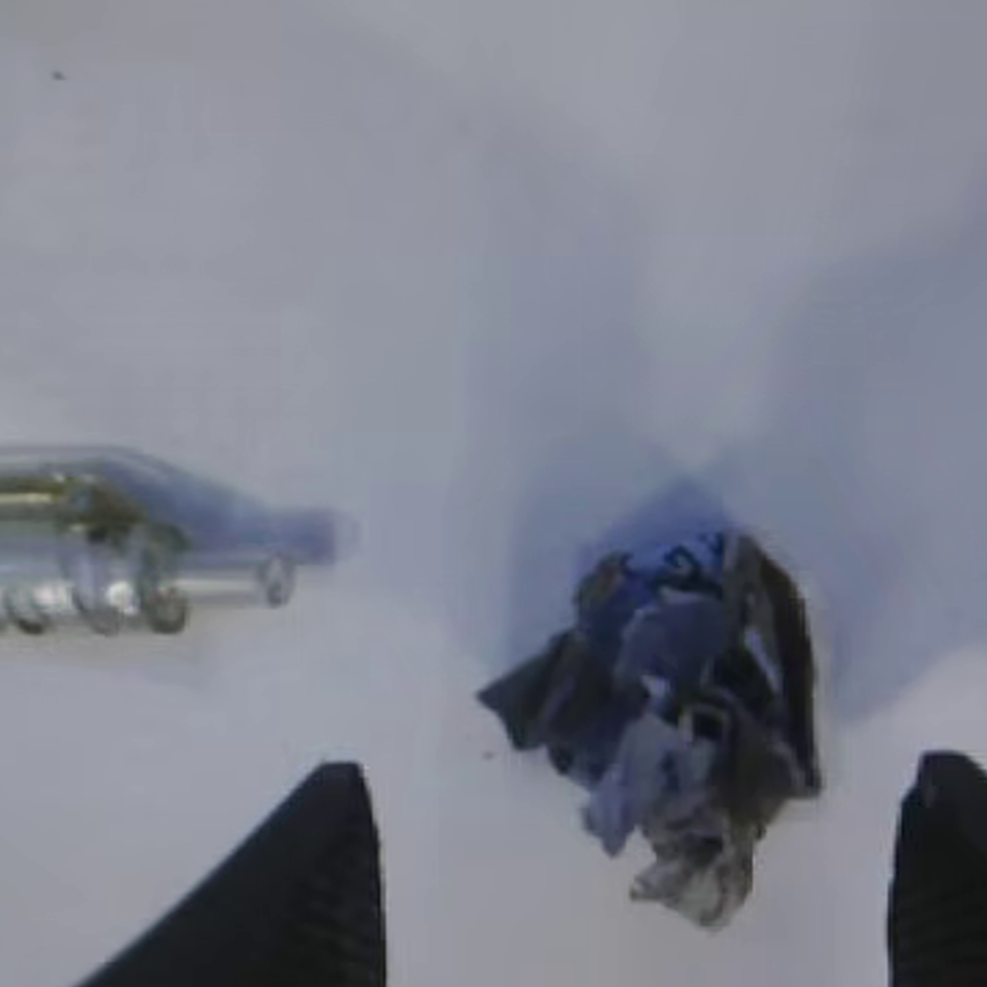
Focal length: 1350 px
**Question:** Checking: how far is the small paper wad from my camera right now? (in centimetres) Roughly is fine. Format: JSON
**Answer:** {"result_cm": 12}

